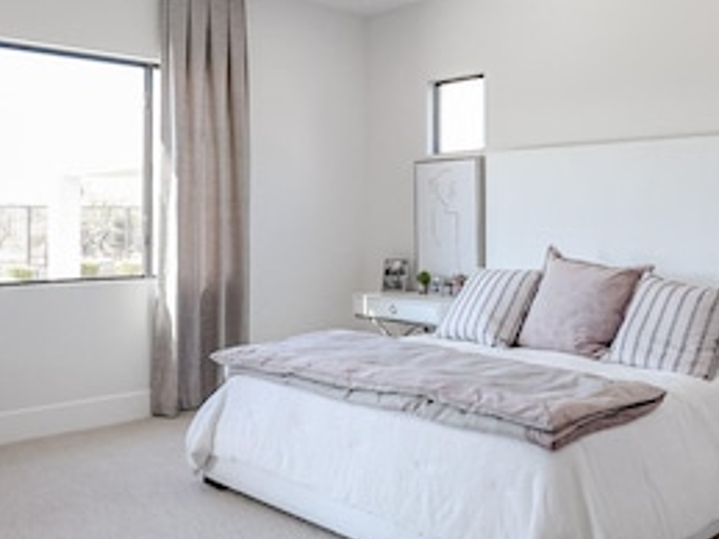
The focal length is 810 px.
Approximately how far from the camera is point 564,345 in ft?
12.5

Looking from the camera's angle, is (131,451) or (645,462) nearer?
(645,462)

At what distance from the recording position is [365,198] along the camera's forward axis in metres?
6.19

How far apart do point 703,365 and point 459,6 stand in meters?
3.13

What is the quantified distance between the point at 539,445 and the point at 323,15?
166 inches

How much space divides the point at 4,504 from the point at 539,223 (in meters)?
3.13

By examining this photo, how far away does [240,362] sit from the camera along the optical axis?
368cm

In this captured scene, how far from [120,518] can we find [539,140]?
10.4 feet

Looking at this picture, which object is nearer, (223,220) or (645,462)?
(645,462)

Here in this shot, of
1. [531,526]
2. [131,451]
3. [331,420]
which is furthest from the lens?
[131,451]

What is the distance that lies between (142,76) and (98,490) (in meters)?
2.63

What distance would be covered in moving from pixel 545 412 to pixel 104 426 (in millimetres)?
3297

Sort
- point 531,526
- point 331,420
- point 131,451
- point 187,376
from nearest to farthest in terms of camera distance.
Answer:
1. point 531,526
2. point 331,420
3. point 131,451
4. point 187,376

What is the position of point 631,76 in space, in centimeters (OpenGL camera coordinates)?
(155, 110, -447)

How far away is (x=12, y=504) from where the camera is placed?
3.66m

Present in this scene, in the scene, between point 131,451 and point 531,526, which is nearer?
point 531,526

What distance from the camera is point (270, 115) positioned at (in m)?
5.60

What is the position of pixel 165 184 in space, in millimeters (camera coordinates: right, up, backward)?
(-1201, 538, -5090)

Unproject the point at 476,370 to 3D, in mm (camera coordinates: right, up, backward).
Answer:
(462, -390, -3153)

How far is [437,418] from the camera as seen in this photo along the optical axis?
2836mm

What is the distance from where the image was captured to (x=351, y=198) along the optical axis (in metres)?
6.10

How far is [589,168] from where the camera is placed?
452cm

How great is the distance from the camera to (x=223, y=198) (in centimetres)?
531
